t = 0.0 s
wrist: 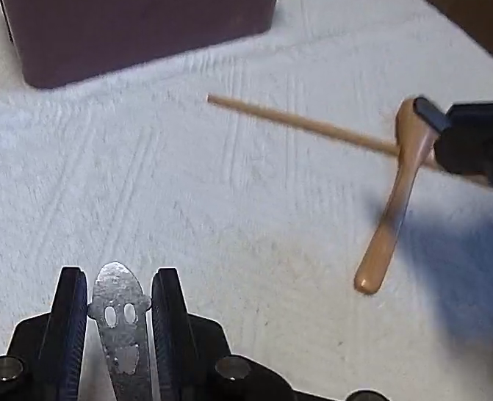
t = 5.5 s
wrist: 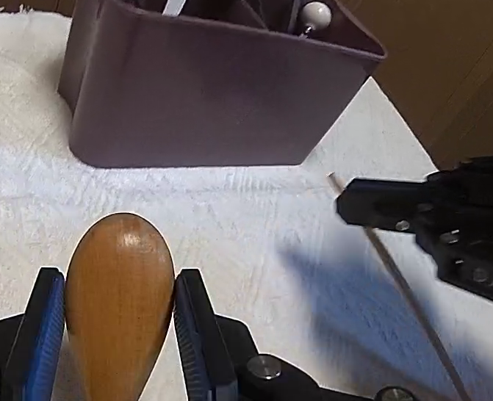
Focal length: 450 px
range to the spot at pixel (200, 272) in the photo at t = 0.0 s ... 7.7 inches
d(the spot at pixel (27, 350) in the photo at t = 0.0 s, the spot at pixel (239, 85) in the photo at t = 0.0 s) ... 8.6 inches
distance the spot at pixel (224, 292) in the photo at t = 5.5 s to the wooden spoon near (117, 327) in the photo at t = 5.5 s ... 5.0 inches
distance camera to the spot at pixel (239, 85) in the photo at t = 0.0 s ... 10.7 inches
